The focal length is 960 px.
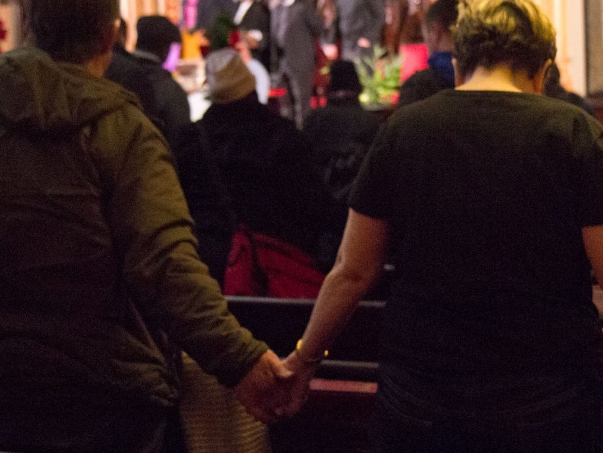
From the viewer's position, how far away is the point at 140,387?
5.69 feet

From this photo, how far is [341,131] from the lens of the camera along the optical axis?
4.14 metres

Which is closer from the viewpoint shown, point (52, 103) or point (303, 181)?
point (52, 103)

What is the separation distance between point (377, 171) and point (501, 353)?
0.37 m

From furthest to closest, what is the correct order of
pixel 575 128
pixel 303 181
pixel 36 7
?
pixel 303 181
pixel 36 7
pixel 575 128

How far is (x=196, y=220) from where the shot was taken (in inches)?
114

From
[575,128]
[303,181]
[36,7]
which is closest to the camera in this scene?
[575,128]

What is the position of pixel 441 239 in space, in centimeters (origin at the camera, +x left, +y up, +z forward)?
(-22, -2, 152)

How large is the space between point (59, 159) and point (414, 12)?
8.55 metres

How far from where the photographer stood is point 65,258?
1676 millimetres

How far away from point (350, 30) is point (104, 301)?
837 cm

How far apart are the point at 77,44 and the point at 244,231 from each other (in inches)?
45.4

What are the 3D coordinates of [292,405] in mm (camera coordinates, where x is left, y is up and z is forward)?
(16, -336, 1836)

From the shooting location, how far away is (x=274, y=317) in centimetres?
247

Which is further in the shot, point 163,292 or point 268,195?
point 268,195

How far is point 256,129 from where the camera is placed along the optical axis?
284 cm

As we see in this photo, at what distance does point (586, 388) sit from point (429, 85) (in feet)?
5.94

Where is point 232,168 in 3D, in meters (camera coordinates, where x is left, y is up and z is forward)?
(0.20, 0.17, 2.83)

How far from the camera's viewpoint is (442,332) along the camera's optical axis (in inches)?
59.8

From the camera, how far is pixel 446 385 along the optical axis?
1.51m

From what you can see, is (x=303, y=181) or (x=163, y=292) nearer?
(x=163, y=292)

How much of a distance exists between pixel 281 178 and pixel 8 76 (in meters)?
1.23

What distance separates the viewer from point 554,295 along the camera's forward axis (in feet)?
4.92
